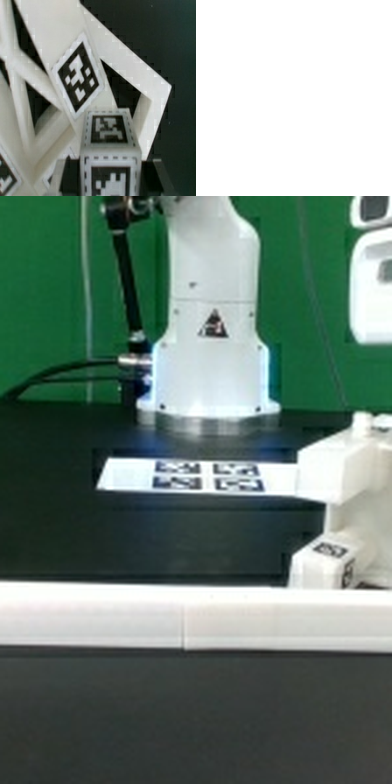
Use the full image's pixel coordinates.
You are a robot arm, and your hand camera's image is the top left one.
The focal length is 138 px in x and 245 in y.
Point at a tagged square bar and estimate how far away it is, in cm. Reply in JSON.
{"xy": [108, 147], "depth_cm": 6.8}
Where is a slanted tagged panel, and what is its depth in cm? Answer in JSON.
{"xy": [80, 77], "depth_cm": 9.8}
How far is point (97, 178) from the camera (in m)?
0.069
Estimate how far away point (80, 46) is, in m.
0.095
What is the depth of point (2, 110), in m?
0.106
